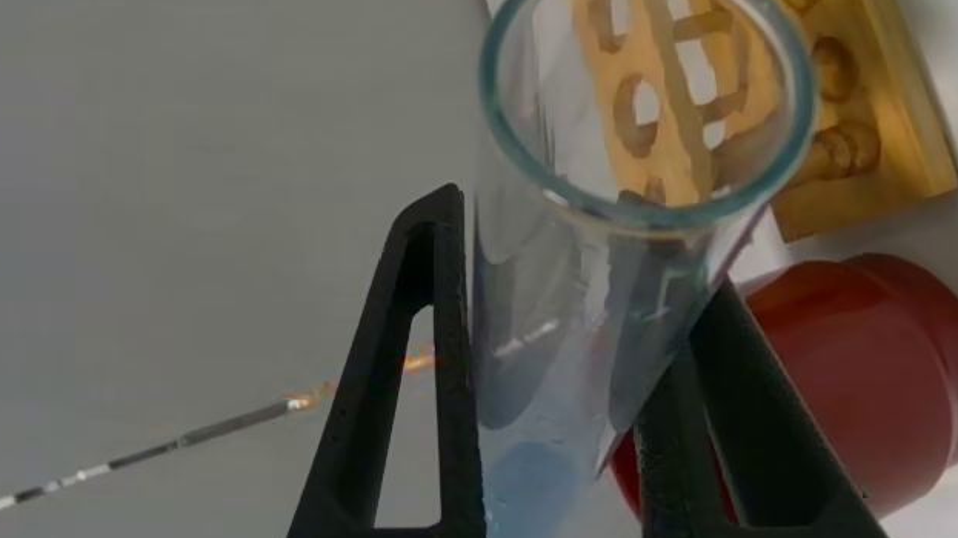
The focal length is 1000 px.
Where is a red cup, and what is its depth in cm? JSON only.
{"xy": [869, 328], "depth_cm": 27.4}
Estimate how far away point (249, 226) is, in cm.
42.9
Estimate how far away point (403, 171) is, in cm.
45.7
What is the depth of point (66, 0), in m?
0.422
